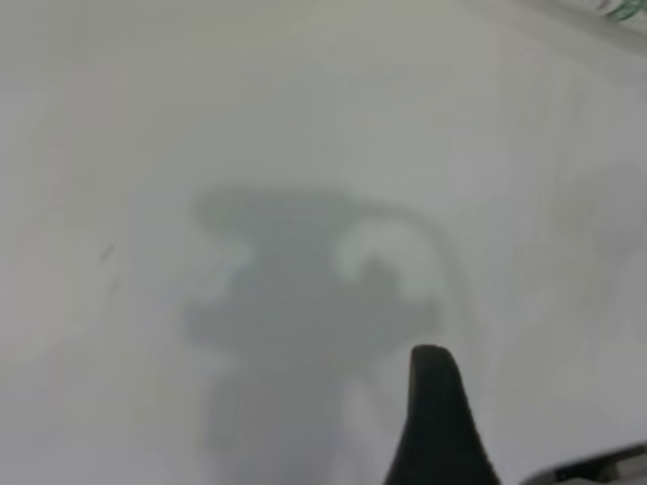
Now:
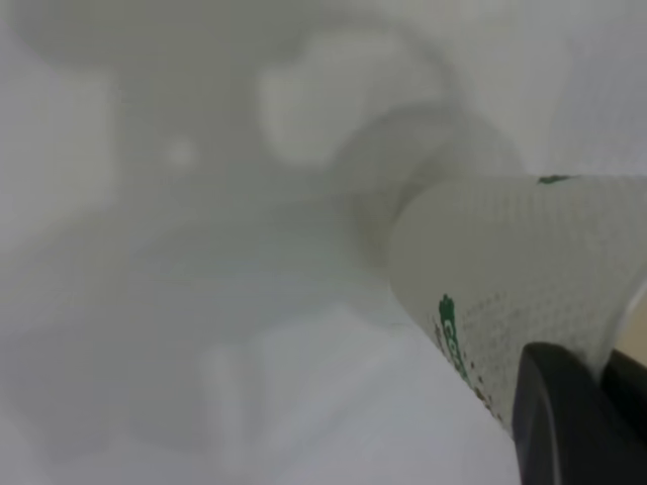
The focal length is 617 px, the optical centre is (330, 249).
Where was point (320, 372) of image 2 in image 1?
[432, 118]
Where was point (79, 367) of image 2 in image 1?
[286, 68]
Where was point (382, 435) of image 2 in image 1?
[465, 180]
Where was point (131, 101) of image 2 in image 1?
out of view
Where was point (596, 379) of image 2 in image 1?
on the gripper
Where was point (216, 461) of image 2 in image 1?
[350, 161]
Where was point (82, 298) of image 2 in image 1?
[300, 24]
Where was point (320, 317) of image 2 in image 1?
[440, 78]
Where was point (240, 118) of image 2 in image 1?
out of view
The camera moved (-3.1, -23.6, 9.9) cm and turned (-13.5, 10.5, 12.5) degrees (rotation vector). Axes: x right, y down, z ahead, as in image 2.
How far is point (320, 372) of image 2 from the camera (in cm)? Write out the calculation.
Match in image 1: (432, 118)
Lens distortion: small
Without the rotation = (432, 118) rotated by (13.5, -10.5, -12.5) degrees = (272, -51)
Disparity in y = -51 - 372 = -423 px
Pixels from centre = -51 - 249 = -300 px
Depth = (focal length · move down - pixels from centre · move ahead) / disparity = (617 · (-23.6) - (-300) · 9.9) / (-423) = (-14561.2 - (-2970)) / (-423) = -11591.2 / (-423) = 27.4 cm
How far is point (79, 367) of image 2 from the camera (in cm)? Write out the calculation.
Match in image 1: (286, 68)
Lens distortion: small
Without the rotation = (286, 68) rotated by (13.5, -10.5, -12.5) degrees = (97, -85)
Disparity in y = -85 - 367 = -452 px
Pixels from centre = -85 - 249 = -334 px
Depth = (focal length · move down - pixels from centre · move ahead) / disparity = (617 · (-23.6) - (-334) · 9.9) / (-452) = (-14561.2 - (-3306.6)) / (-452) = -11254.6 / (-452) = 24.9 cm
